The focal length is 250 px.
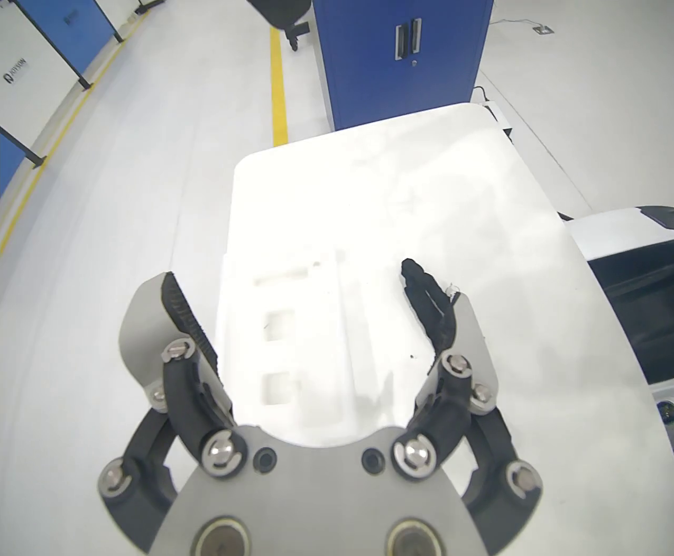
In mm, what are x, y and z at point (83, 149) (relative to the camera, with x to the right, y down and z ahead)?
(-2331, -1195, 2057)

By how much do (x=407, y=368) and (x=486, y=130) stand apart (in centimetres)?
52.1

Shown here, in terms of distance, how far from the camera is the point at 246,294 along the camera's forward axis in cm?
41.7

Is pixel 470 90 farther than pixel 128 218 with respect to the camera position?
No

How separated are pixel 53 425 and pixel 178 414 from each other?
5.720ft

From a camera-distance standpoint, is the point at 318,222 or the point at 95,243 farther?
the point at 95,243

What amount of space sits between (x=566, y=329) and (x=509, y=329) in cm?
7.5

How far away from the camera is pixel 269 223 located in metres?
0.52

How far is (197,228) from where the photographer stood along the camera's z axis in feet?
4.48

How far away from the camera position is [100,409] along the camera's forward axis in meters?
1.00

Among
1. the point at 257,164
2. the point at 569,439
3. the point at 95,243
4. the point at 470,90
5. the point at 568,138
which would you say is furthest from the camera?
the point at 95,243

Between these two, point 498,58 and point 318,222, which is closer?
point 318,222

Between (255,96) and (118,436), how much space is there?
7.440ft

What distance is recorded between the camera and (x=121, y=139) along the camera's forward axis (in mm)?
1977

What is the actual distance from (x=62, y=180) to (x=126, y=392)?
216.2 centimetres

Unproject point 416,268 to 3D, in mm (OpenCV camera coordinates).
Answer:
(121, -14, 393)

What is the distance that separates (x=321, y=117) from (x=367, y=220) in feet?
4.84

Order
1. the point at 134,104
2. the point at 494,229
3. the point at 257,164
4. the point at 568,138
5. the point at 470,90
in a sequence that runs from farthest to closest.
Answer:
1. the point at 134,104
2. the point at 568,138
3. the point at 470,90
4. the point at 257,164
5. the point at 494,229

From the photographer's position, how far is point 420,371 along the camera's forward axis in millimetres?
353

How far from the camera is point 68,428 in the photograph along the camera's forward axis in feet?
3.23

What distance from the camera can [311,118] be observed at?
1.63 meters

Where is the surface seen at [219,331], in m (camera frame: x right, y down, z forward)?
(-0.184, 0.084, 0.383)

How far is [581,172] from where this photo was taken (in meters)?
1.18
